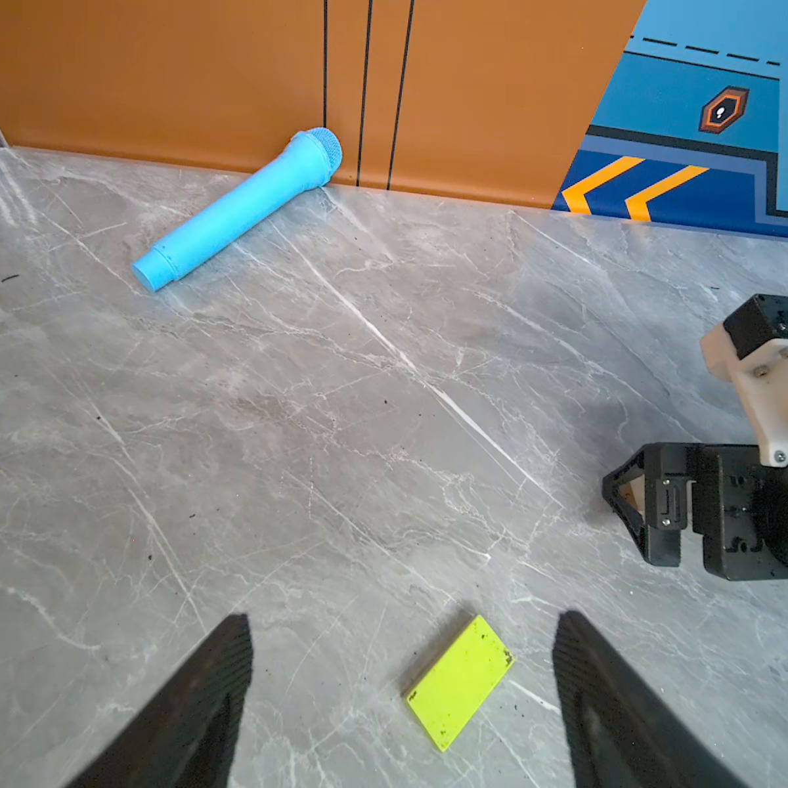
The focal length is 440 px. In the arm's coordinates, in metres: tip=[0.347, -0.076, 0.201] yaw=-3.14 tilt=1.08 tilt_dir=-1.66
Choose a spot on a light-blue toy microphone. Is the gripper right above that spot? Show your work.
Light-blue toy microphone: pixel (308, 162)
Spot straight below the gripper: (344, 687)
Gap right in the picture ~ -0.064 m
Gap up in the picture ~ 0.399 m
Picture right, in the arm's axes = (cos(yaw), sin(yaw)) = (cos(-3.14), sin(-3.14)) = (-1.000, -0.002)
Picture up, in the arm's axes = (-sin(yaw), cos(yaw)) = (0.002, -1.000)
Move = gap right * picture right + gap up * picture up = -0.064 * (-1.000, -0.002) + 0.399 * (0.002, -1.000) = (0.065, -0.399) m
Target = tip + move = (0.347, -0.076) + (0.065, -0.399) = (0.412, -0.475) m
Distance to move = sqrt(0.065**2 + (-0.399)**2) = 0.404 m
Lined up (within 0.02 m)? 0.404 >= 0.02, so no
